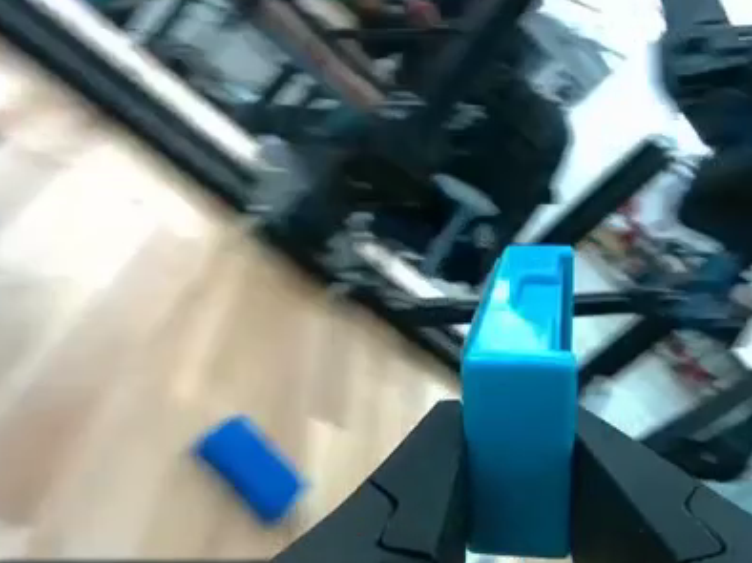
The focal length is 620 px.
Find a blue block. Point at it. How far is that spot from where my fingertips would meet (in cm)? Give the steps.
Where the fingertips would meet: pixel (509, 439), depth ~ 11.0 cm
Blue block: pixel (518, 363), depth ~ 8.7 cm
Forward = object depth - fingertip depth = 8.7 - 11.0 = -2.3 cm
Right of the fingertips ~ -0.1 cm
Down from the fingertips ~ -1.5 cm
Straight-line distance = sqrt(forward**2 + right**2 + down**2) = sqrt((-2.3)**2 + (-0.1)**2 + (-1.5)**2) = 2.7 cm
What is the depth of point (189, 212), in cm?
51.2
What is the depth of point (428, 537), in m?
0.064
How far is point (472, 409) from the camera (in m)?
0.088
